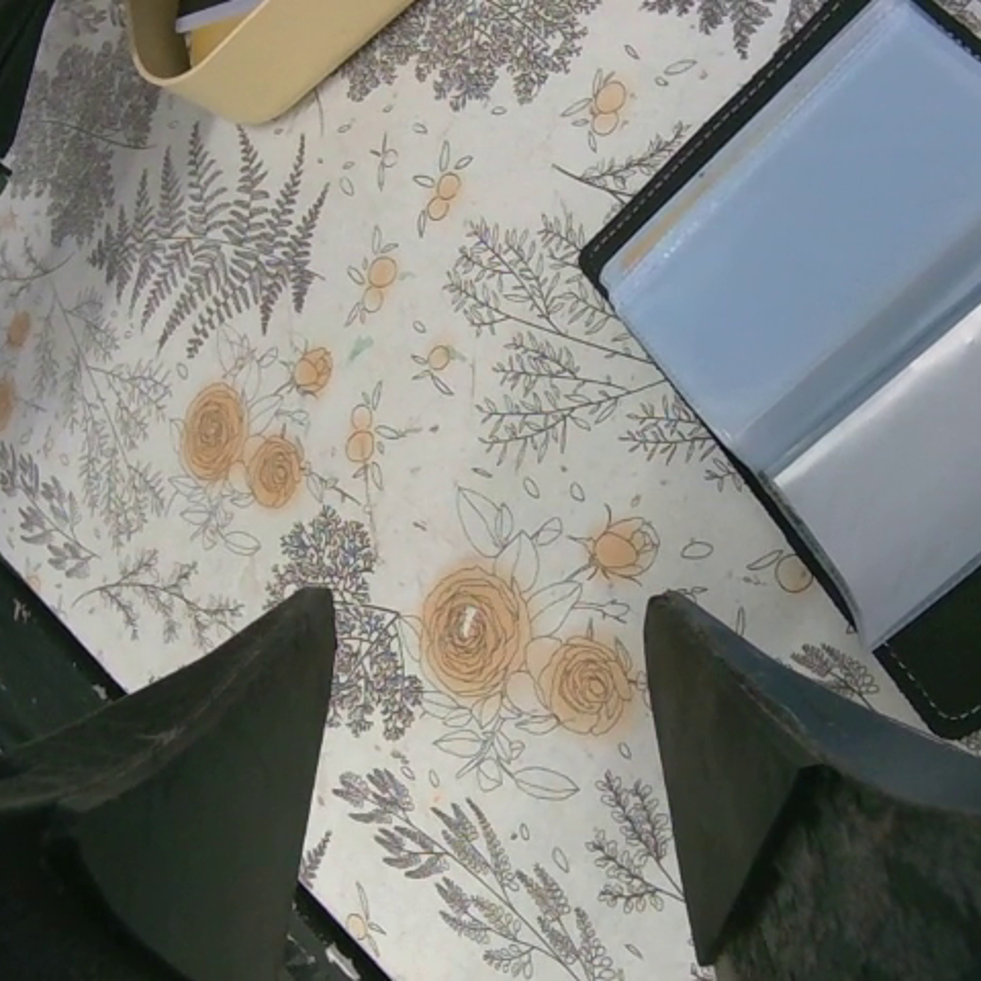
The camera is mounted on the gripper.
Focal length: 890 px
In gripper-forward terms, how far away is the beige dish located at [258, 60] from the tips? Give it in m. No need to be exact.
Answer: Roughly 0.24 metres
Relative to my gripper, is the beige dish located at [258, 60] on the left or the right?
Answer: Left
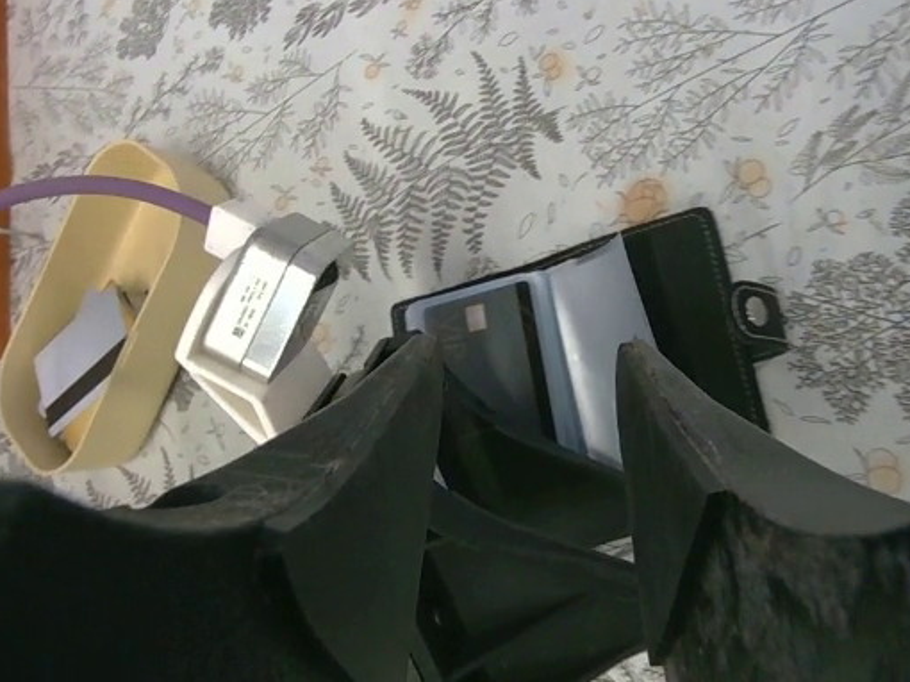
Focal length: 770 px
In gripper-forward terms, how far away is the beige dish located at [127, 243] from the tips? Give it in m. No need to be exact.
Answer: Roughly 0.23 metres
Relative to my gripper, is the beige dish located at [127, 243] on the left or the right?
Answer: Left
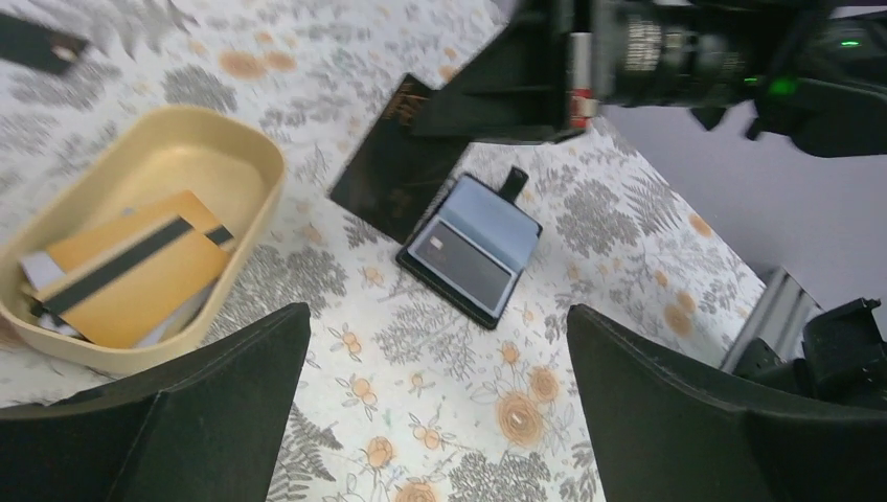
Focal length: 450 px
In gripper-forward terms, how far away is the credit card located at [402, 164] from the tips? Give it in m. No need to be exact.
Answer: Roughly 0.12 metres
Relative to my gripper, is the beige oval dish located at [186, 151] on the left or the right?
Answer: Left
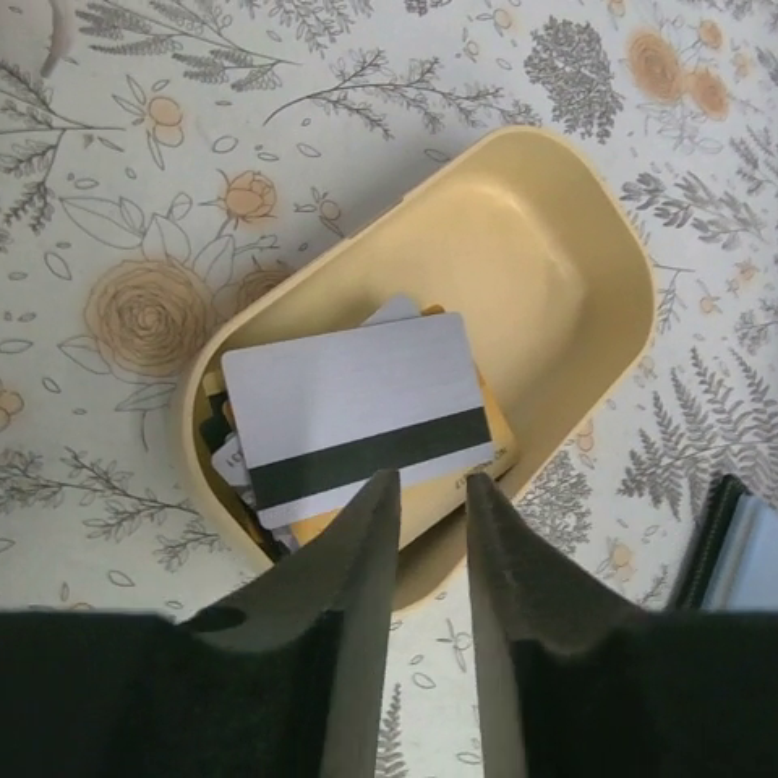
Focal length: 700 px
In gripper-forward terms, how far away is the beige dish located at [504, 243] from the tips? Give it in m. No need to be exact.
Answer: Roughly 0.15 metres
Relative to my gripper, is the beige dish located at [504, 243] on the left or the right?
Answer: Right
